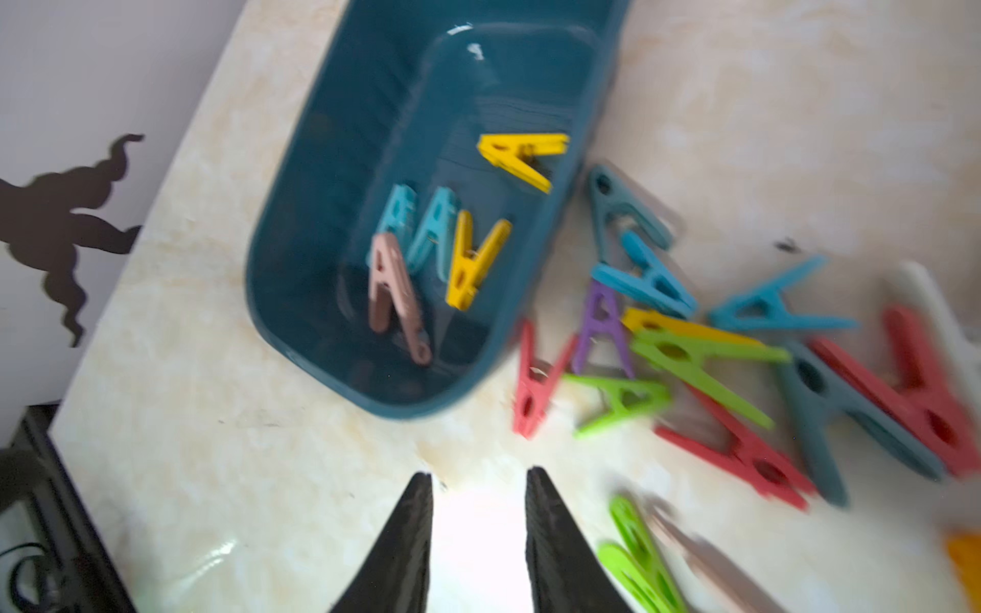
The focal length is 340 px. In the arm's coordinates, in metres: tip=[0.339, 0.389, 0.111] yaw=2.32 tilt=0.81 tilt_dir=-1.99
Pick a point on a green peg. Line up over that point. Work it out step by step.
Green peg: pixel (652, 392)
Going straight down, the gripper lands at: (552, 452)
Offset right in the picture ≈ 0.049 m
Offset up in the picture ≈ 0.028 m
Picture right, in the arm's axes = (cos(yaw), sin(yaw)) = (cos(2.32), sin(2.32)) = (-0.681, 0.732)
Picture up, in the arm's axes = (-sin(yaw), cos(yaw)) = (-0.732, -0.681)
Move = offset right × picture right + offset up × picture up = 0.049 × (-0.681, 0.732) + 0.028 × (-0.732, -0.681) = (-0.054, 0.017) m
Goal = tip + move = (0.339, 0.389) + (-0.054, 0.017) = (0.285, 0.406) m
Distance to move = √((-0.054)² + 0.017²) = 0.057 m
Lined up to begin with (within 0.02 m)? 0.057 ≥ 0.02, so no
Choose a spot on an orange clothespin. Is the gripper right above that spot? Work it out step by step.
Orange clothespin: pixel (390, 286)
Going straight down, the gripper lands at: (552, 452)
Offset right in the picture ≈ -0.094 m
Offset up in the picture ≈ 0.089 m
Picture right, in the arm's axes = (cos(yaw), sin(yaw)) = (cos(2.32), sin(2.32)) = (-0.681, 0.732)
Picture up, in the arm's axes = (-sin(yaw), cos(yaw)) = (-0.732, -0.681)
Move = offset right × picture right + offset up × picture up = -0.094 × (-0.681, 0.732) + 0.089 × (-0.732, -0.681) = (-0.001, -0.129) m
Goal = tip + move = (0.339, 0.389) + (-0.001, -0.129) = (0.338, 0.260) m
Distance to move = √((-0.001)² + (-0.129)²) = 0.129 m
Lined up (within 0.02 m)? 0.129 ≥ 0.02, so no
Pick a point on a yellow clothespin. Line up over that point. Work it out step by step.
Yellow clothespin: pixel (509, 151)
Going straight down, the gripper lands at: (552, 452)
Offset right in the picture ≈ -0.013 m
Offset up in the picture ≈ 0.156 m
Picture right, in the arm's axes = (cos(yaw), sin(yaw)) = (cos(2.32), sin(2.32)) = (-0.681, 0.732)
Picture up, in the arm's axes = (-sin(yaw), cos(yaw)) = (-0.732, -0.681)
Move = offset right × picture right + offset up × picture up = -0.013 × (-0.681, 0.732) + 0.156 × (-0.732, -0.681) = (-0.105, -0.116) m
Goal = tip + move = (0.339, 0.389) + (-0.105, -0.116) = (0.234, 0.273) m
Distance to move = √((-0.105)² + (-0.116)²) = 0.156 m
Lined up to begin with (within 0.02 m)? 0.156 ≥ 0.02, so no
